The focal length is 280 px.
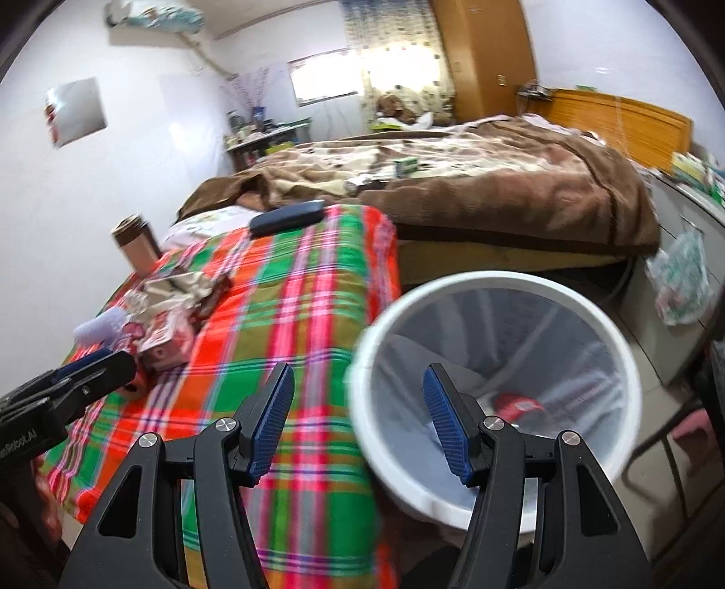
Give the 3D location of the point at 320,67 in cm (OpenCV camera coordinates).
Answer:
(-33.1, -220.6, 193.9)

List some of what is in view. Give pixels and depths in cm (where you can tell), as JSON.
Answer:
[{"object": "chair", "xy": [670, 457]}, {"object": "plastic bag", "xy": [680, 281]}, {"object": "white bin", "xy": [499, 283], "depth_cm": 26.0}]

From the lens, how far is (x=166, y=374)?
24.6cm

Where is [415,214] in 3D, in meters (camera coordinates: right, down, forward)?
(0.141, -0.203, 0.625)

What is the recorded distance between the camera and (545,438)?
0.067m

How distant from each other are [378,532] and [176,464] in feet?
0.478

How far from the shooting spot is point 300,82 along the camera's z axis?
2036mm

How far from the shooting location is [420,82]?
1.939 meters

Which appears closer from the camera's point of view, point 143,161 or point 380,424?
point 380,424

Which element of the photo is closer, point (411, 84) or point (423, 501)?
point (423, 501)

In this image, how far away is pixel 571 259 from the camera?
60.6 cm

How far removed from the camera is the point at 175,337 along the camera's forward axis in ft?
0.796

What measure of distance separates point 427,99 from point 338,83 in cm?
84.7

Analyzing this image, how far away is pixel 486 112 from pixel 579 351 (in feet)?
6.611

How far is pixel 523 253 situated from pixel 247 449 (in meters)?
0.749

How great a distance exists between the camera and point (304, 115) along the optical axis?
7.393 ft

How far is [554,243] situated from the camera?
58.9 centimetres
